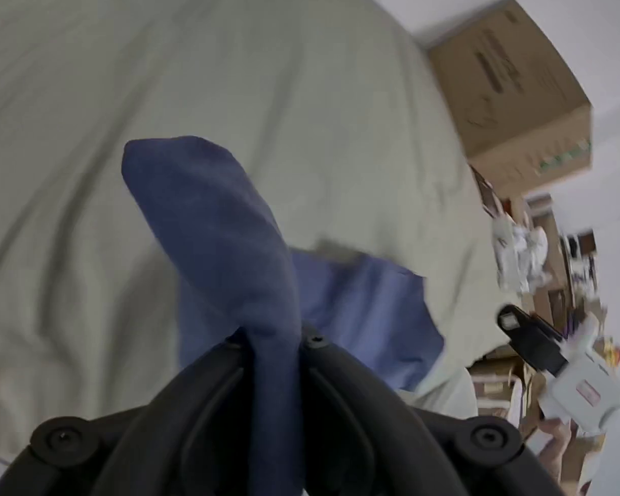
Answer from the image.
(1) Tell me whether pixel 462,104 is closer to the camera than pixel 139,445. Write 1 for yes and 0 for no.
Solution: 0
(2) How far from the camera would you say pixel 386,130 is?
Solution: It's roughly 490 millimetres from the lens.
(3) Which is farther from the spot the photo was taken from, pixel 182,307 or pixel 94,297?
Solution: Pixel 182,307, I'd say.
(4) Which has more distance from the camera: pixel 57,332 or pixel 295,26?
Solution: Pixel 295,26.
